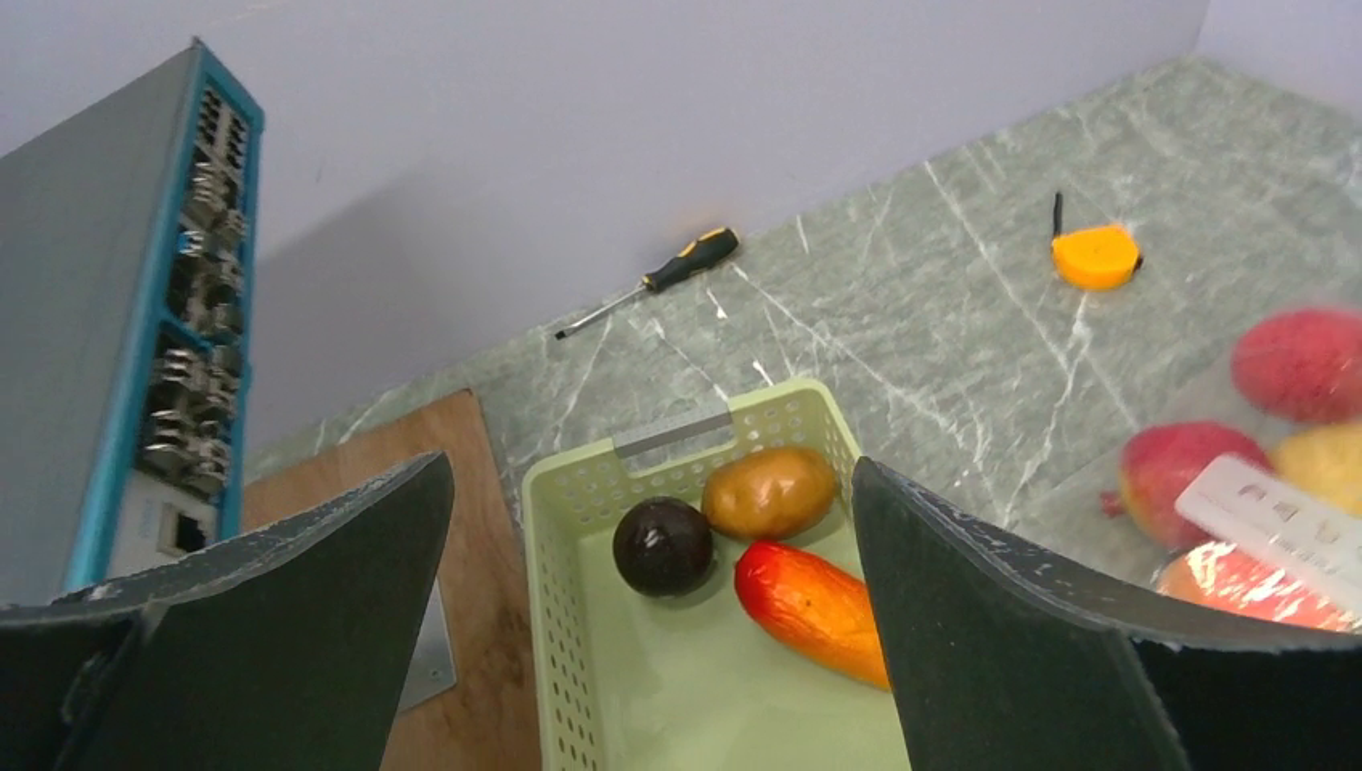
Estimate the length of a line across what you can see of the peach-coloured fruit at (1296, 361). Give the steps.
Actual size ≈ 6.2 cm
Edges: (1296, 310), (1296, 420)
Size in pixels = 420 − 310 = 110 px
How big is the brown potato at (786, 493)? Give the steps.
Actual size ≈ 8.5 cm
Edges: (704, 493), (835, 493)
Size in pixels = 835 − 704 = 131 px
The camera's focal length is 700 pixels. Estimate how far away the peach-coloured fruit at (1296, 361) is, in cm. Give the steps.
Distance = focal length × actual size / size in pixels = 700 × 6.2 / 110 = 39.5 cm
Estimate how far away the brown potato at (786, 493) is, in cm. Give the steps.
Distance = focal length × actual size / size in pixels = 700 × 8.5 / 131 = 45.4 cm
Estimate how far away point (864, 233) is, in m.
0.670
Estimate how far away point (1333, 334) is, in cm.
36.5
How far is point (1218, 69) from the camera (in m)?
0.718
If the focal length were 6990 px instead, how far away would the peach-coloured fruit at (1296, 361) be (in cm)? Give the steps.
Distance = focal length × actual size / size in pixels = 6990 × 6.2 / 110 = 394.0 cm
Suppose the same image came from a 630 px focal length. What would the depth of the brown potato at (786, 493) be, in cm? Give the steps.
Distance = focal length × actual size / size in pixels = 630 × 8.5 / 131 = 40.9 cm
